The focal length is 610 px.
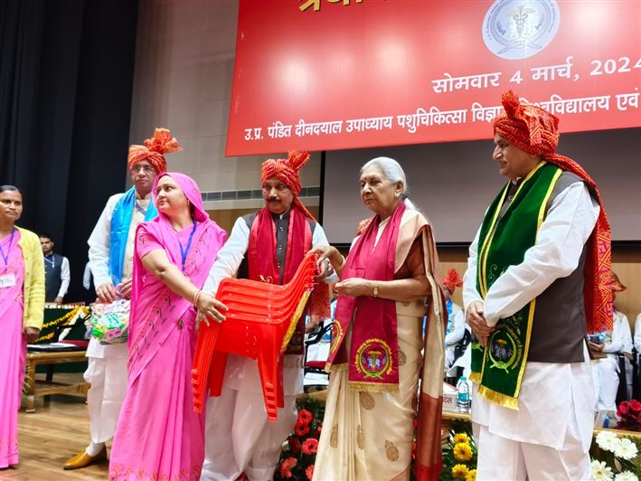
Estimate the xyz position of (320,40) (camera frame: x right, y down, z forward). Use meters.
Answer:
(0.00, -2.07, 6.26)

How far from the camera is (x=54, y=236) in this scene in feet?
26.3

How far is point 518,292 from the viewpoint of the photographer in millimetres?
1864

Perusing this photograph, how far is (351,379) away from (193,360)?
0.73 meters

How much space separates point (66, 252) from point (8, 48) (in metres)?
2.72

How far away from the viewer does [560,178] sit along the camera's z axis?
6.41ft

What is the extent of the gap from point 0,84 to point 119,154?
5.80ft

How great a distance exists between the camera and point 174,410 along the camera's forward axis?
2.61 m

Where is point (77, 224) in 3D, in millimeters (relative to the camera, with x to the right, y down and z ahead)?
(-3372, -219, 8406)

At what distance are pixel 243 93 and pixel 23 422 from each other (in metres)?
3.91

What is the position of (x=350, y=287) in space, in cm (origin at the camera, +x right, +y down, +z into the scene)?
(11, 18, 230)

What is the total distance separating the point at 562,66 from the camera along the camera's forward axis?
197 inches

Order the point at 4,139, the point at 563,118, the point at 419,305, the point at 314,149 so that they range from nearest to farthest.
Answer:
the point at 419,305, the point at 563,118, the point at 314,149, the point at 4,139

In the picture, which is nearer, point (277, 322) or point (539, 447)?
point (539, 447)

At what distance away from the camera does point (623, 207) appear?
18.5 feet

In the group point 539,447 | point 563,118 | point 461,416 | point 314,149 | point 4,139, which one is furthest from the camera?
point 4,139

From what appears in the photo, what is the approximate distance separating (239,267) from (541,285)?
1.50 m

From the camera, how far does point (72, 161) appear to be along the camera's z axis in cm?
840

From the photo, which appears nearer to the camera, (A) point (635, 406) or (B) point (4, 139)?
(A) point (635, 406)

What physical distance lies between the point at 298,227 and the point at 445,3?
373cm

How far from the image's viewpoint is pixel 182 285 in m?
2.57

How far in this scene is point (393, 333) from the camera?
2346 millimetres

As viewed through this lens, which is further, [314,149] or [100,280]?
[314,149]
